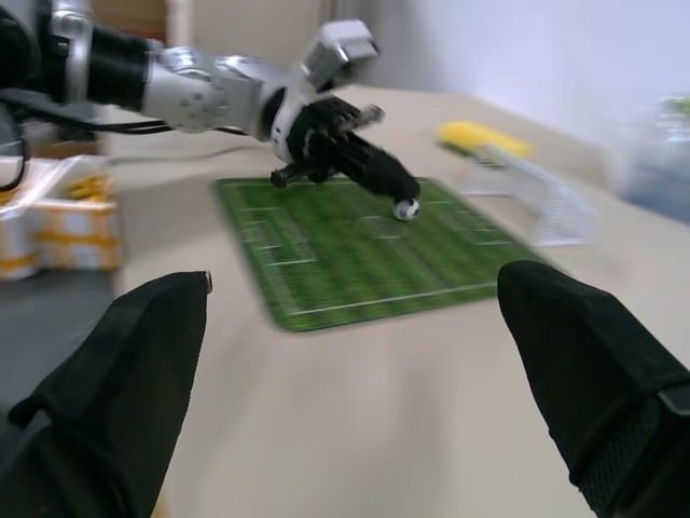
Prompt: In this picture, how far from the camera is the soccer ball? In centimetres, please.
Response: 35.9

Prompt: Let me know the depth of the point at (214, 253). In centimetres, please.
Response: 27.9

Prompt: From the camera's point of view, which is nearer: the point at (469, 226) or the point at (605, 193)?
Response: point at (469, 226)

